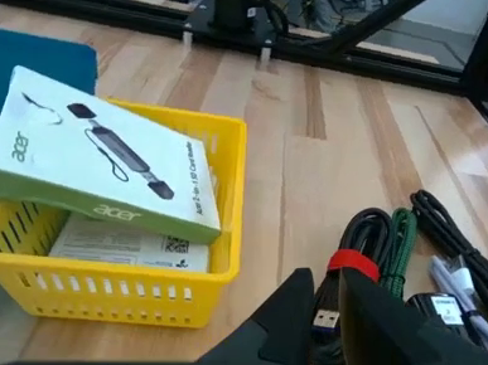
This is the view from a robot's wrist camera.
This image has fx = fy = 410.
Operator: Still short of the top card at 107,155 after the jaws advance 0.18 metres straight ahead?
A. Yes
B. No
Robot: B.
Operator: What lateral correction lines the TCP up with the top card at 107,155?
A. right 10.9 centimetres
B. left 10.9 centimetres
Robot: B.
